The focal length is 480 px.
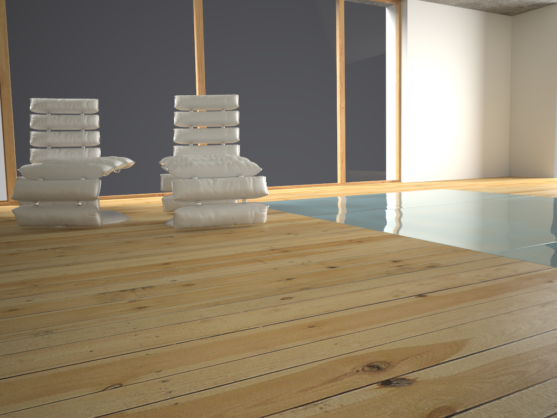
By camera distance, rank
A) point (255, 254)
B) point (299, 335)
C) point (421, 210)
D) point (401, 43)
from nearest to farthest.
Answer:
point (299, 335), point (255, 254), point (421, 210), point (401, 43)

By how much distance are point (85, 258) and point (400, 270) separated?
1.33m

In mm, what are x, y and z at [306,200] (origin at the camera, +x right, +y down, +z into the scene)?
(256, 55, 4406)

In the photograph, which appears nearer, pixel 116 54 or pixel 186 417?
pixel 186 417

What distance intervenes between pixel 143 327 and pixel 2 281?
32.2 inches

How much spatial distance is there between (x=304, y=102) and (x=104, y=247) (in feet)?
13.3

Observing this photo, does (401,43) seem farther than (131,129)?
Yes

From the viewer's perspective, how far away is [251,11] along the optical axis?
5532mm

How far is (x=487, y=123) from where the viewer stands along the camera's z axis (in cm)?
728

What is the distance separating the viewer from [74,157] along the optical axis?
11.1 ft

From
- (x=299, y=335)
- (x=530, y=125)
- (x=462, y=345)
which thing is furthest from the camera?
(x=530, y=125)

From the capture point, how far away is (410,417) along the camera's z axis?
31.2 inches

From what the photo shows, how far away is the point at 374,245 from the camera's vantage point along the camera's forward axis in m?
2.25

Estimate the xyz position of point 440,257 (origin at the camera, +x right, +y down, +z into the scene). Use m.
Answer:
(0.66, 0.26, 1.97)

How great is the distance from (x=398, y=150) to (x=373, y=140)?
44 cm

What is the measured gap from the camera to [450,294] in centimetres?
146

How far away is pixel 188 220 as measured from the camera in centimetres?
272

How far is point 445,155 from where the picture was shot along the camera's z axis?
6.91 meters

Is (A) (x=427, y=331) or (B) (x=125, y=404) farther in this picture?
(A) (x=427, y=331)

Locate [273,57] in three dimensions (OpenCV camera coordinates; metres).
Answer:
(-0.06, -1.61, 5.70)

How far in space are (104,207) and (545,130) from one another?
6175 mm

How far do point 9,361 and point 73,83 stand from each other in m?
4.19

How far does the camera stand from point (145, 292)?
1.56 meters
